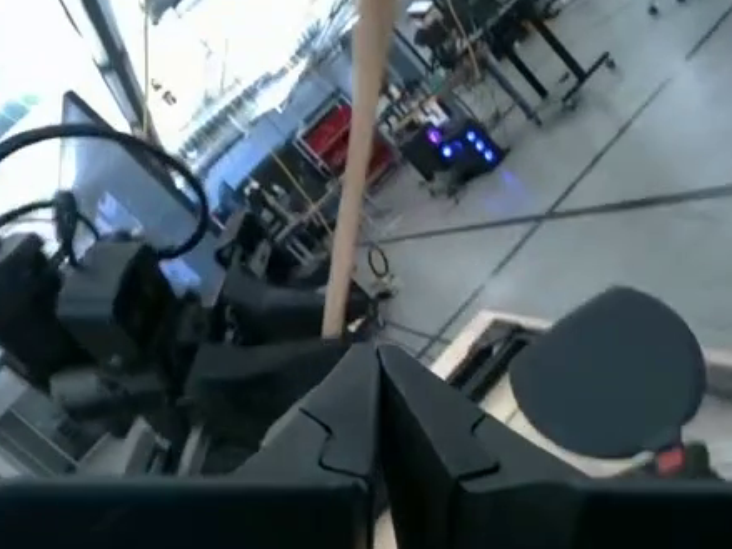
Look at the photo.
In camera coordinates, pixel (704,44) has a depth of 355.4 centimeters.
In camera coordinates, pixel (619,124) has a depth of 354.7 centimeters.
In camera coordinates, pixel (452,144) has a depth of 479.2 centimeters.
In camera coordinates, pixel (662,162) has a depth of 280.9 centimeters.
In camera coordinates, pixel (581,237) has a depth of 283.9 centimeters.
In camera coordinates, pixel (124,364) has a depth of 28.2 centimeters.
